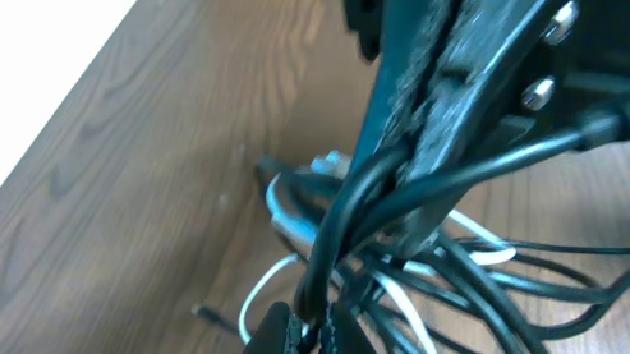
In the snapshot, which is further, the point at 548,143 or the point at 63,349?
the point at 63,349

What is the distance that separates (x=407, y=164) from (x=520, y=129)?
4.9 cm

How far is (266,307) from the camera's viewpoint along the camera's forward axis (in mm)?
384

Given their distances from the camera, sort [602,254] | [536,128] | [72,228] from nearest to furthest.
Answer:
[536,128] < [602,254] < [72,228]

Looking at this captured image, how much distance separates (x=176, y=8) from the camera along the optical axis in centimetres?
69.8

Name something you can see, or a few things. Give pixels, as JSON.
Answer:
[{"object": "white cable", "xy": [283, 211]}, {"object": "black strands", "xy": [501, 308]}]

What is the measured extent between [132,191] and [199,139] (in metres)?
0.100

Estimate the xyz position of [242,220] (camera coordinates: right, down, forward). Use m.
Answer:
(-0.078, 0.046, 0.442)

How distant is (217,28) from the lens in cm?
64.7

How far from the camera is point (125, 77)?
2.008ft

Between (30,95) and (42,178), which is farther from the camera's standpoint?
(30,95)

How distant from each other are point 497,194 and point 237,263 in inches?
10.64

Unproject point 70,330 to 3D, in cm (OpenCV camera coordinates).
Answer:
(-23.7, 14.9, 39.7)

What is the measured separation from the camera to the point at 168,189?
479 millimetres

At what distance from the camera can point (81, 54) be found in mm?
633

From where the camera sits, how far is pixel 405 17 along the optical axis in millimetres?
96

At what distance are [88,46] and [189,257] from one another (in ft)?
1.408

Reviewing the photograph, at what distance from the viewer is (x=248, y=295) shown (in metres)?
0.392
